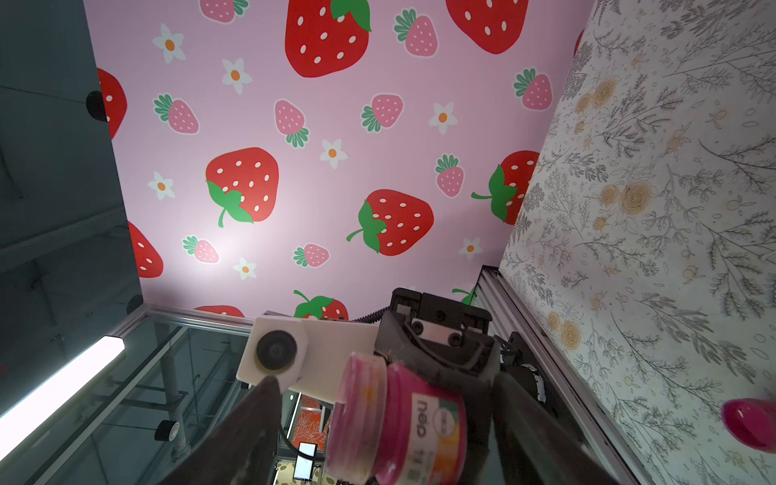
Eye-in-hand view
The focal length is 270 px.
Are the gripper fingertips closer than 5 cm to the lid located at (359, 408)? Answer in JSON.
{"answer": true}

